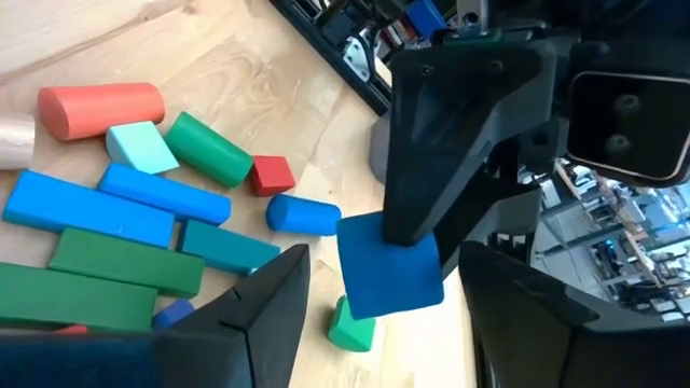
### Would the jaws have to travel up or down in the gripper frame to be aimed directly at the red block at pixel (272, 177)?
down

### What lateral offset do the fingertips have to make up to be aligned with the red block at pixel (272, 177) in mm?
73 millimeters left

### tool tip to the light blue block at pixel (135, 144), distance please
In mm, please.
187 millimeters

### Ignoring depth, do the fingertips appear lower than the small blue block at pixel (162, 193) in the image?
yes

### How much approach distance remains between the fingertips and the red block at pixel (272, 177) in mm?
180 millimeters

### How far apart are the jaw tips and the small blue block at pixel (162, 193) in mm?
165 millimeters

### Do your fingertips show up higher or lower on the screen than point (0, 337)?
higher

